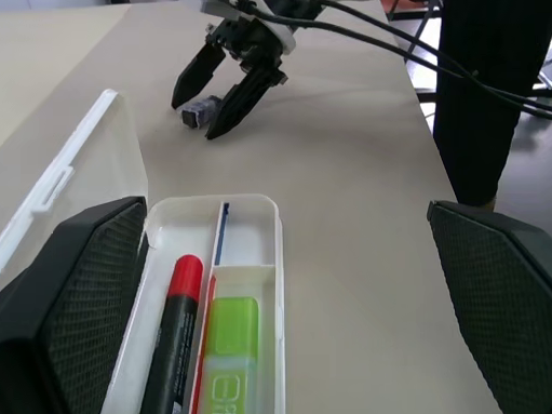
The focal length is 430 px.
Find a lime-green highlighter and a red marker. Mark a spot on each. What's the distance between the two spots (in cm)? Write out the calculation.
Lime-green highlighter: at (230, 360), depth ≈ 19.7 cm
Red marker: at (163, 400), depth ≈ 18.4 cm
Gap in the image plane ≈ 3.1 cm
Depth gap = 19.7 - 18.4 = 1.3 cm
Straight-line distance = √(gap in the image plane² + depth gap²) = √(3.1² + 1.3²) = 3.4 cm
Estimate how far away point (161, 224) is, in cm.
28.2
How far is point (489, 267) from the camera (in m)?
0.077
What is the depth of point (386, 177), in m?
0.316
